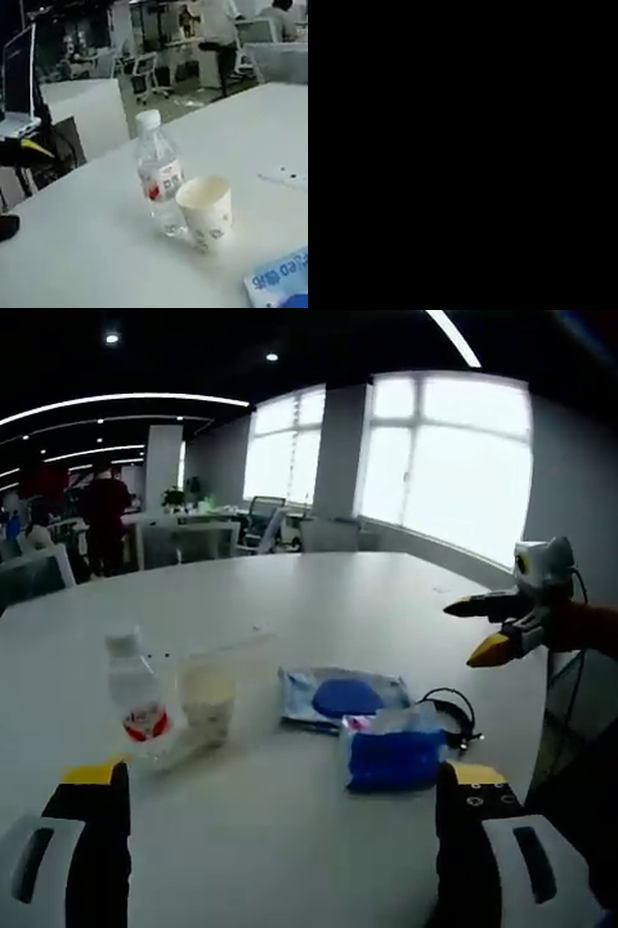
spatial distance point (x=123, y=71) to the bottle at (x=157, y=175): 179 in
camera-to-bottle at (x=157, y=175) distance: 17 in
3D dist point (x=117, y=289) to point (x=70, y=281): 4 in
viewer distance to point (x=73, y=226): 24 in
point (x=123, y=71) minus point (x=103, y=290) depth: 171 in
depth at point (x=184, y=210): 16 in
